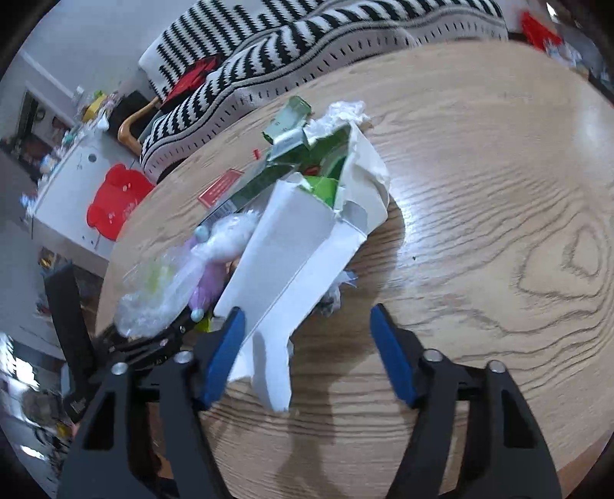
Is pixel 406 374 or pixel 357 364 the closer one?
pixel 406 374

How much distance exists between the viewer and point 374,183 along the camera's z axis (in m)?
0.133

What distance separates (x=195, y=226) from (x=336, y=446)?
29.2 cm

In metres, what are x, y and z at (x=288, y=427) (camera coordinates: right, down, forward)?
(-0.014, 0.125, 0.132)

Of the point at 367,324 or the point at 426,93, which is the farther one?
the point at 426,93

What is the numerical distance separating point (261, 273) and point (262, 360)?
1.89 inches

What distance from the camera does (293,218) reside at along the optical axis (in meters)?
0.111

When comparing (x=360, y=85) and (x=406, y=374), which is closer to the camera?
(x=406, y=374)

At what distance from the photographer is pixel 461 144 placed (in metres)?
0.155

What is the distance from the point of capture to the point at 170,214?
1.171 ft

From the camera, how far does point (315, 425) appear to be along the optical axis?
0.125m

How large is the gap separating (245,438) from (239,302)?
126 millimetres

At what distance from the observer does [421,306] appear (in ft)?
0.423

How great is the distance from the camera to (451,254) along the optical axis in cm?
13.1

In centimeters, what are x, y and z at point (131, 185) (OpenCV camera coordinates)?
(-80.0, -29.7, 81.2)

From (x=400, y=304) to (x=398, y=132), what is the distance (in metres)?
0.159

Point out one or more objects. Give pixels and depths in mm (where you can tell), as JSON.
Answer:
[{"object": "clear plastic bag", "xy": [154, 292]}, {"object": "torn white carton", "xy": [299, 238], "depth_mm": 113}]

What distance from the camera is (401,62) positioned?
0.795 feet
